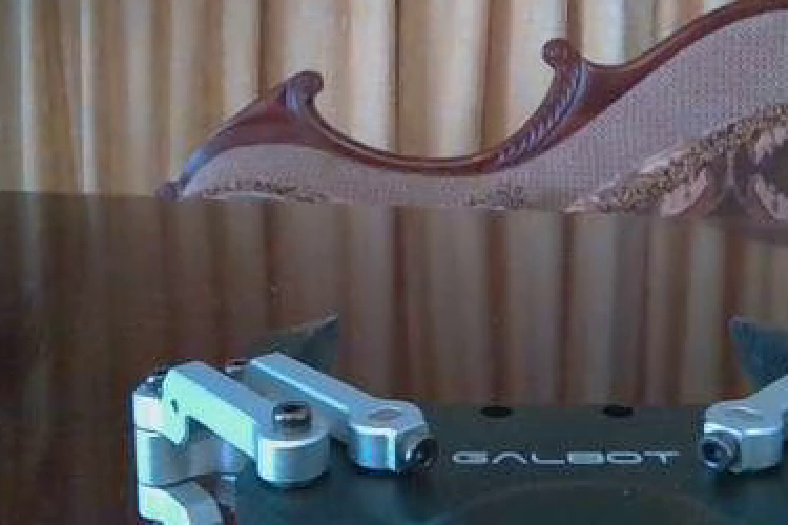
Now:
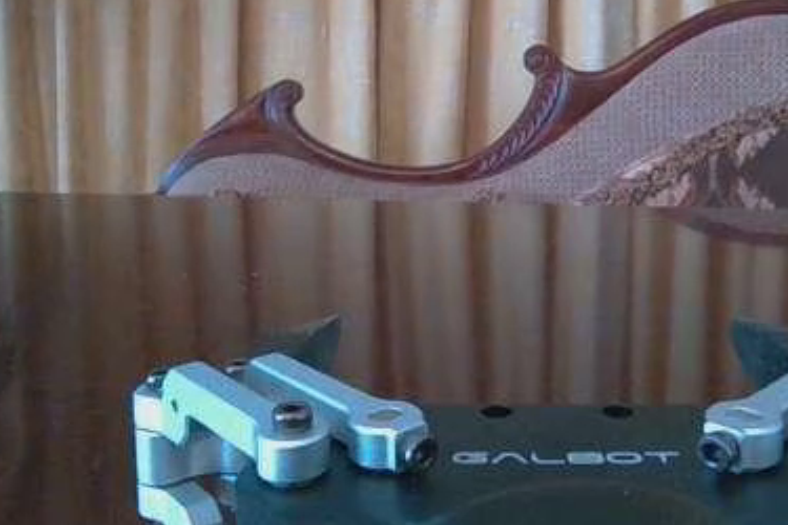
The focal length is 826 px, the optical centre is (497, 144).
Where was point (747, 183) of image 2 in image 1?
[764, 180]
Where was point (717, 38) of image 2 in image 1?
[738, 33]
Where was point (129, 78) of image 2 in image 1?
[152, 66]
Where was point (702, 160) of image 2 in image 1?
[720, 156]
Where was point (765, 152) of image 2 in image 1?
[783, 149]
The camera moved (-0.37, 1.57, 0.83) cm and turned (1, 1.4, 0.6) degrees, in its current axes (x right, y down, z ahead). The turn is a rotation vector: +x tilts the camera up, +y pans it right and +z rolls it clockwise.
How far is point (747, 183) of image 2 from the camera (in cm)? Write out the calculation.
In image 1: (764, 180)
Lens distortion: small
Corrected for the turn = (764, 180) rotated by (-1, -1.4, -0.6) degrees = (743, 191)
Disparity in y = 191 − 183 = 8 px, too small to triangulate
Depth ≈ 145.2 cm
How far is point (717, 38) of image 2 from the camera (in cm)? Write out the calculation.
In image 1: (738, 33)
Lens distortion: small
Corrected for the turn = (738, 33) rotated by (-1, -1.4, -0.6) degrees = (715, 46)
Disparity in y = 46 − 38 = 8 px, too small to triangulate
Depth ≈ 171.2 cm
